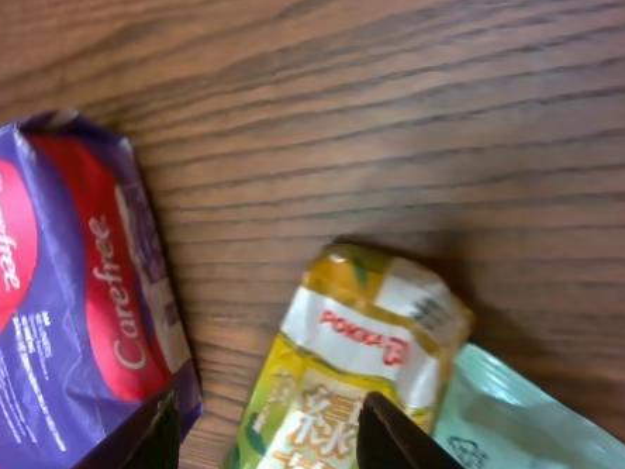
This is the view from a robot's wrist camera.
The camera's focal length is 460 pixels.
Query: How long is a straight line from the fingertips to the pack @ <383, 328>?
Result: roughly 43 millimetres
